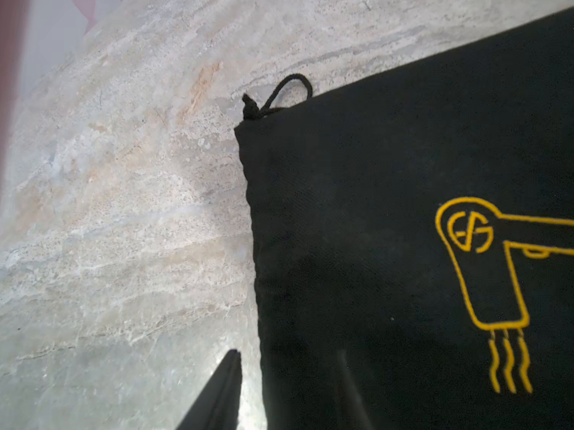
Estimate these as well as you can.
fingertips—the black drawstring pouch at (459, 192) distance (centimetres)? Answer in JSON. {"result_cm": 10.1}
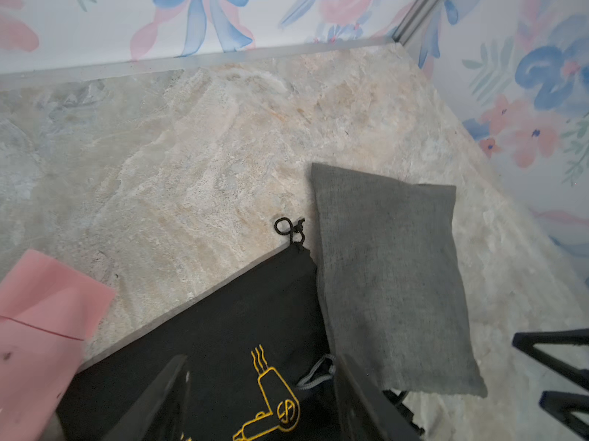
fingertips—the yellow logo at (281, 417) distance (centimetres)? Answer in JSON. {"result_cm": 16.7}
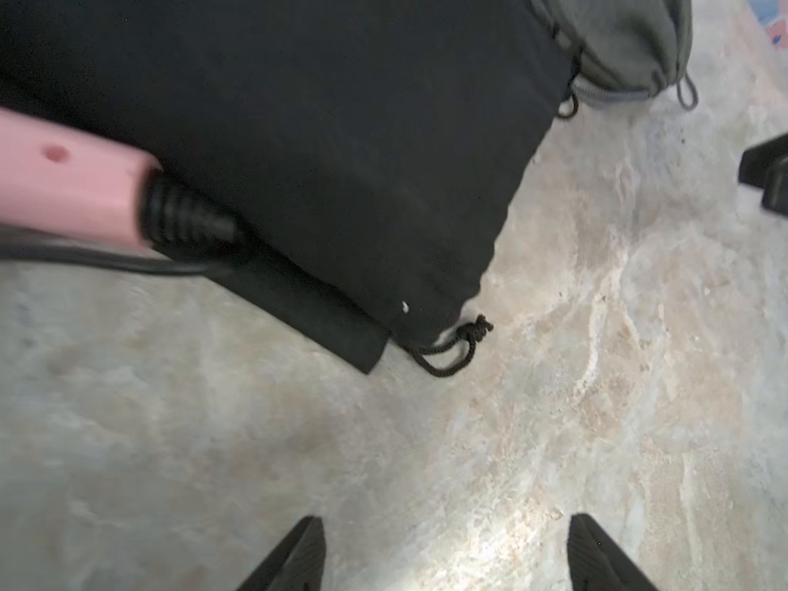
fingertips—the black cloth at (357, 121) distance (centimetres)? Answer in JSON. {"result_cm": 13.0}
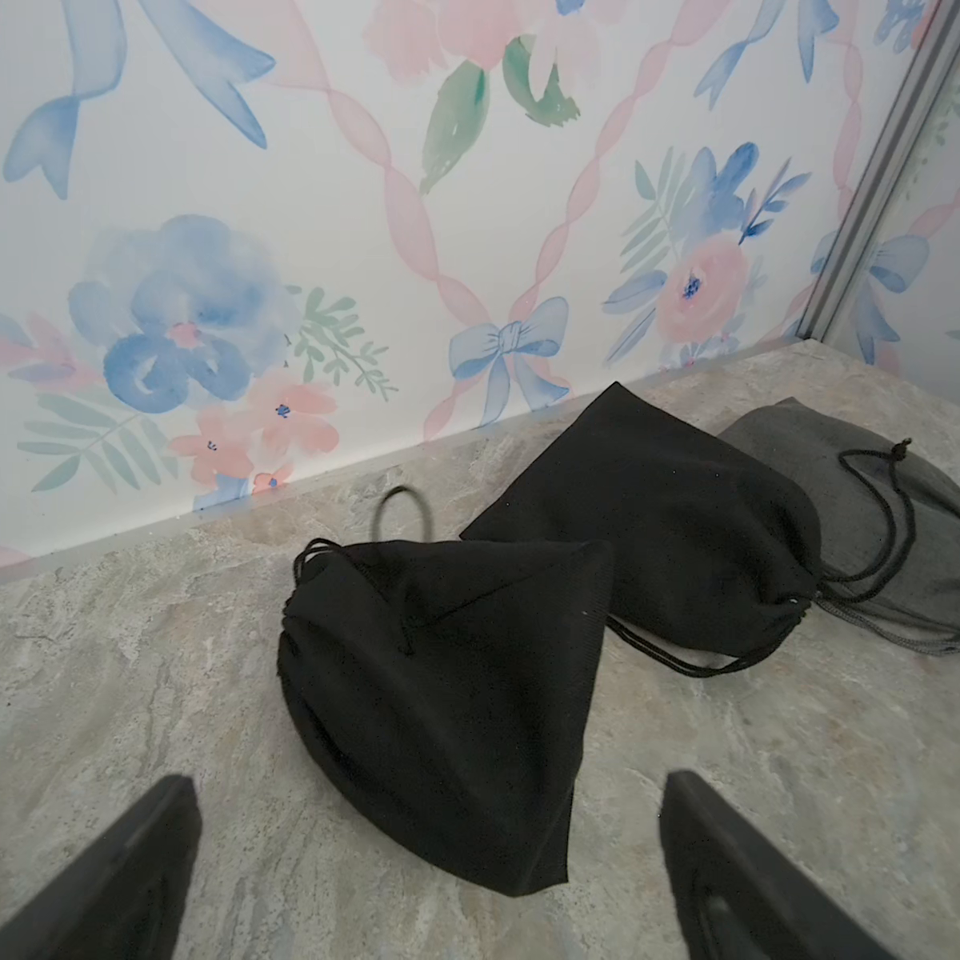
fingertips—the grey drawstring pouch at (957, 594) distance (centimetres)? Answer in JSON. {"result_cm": 44.2}
